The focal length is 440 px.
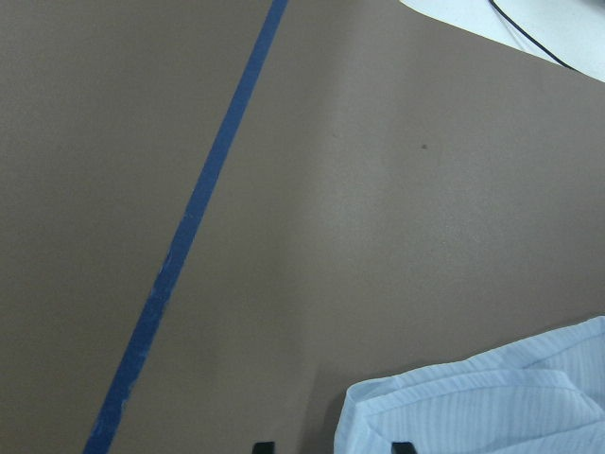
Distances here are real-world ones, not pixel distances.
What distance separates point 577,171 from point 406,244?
0.14 meters

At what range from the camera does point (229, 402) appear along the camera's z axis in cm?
20.7

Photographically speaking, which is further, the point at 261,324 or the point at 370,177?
the point at 370,177

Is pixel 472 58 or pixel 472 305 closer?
pixel 472 305

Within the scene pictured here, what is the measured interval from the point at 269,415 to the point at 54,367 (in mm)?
101

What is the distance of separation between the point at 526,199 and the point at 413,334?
124 mm

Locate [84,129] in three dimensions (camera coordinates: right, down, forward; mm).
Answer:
(-122, -56, 245)

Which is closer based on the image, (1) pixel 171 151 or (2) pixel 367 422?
(2) pixel 367 422

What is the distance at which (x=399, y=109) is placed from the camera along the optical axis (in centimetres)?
29.3

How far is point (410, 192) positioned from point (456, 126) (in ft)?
0.21

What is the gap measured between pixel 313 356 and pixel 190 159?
0.420 feet

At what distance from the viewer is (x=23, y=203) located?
0.22 m

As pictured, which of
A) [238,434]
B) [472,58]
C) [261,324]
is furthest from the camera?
[472,58]

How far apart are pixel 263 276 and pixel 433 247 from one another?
0.336 ft

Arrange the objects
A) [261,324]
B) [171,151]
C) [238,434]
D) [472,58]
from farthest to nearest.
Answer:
[472,58] → [171,151] → [261,324] → [238,434]

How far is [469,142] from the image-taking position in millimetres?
294

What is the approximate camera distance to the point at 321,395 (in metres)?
0.22

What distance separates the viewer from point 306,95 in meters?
0.28

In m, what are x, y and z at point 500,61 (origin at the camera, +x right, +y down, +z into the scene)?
(0.148, -0.126, 0.328)

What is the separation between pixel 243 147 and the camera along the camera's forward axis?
0.26 m

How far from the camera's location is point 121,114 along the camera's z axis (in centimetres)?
25.2

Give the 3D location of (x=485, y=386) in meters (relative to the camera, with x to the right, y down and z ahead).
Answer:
(0.097, 0.083, 0.233)

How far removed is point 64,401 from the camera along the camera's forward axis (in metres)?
0.20
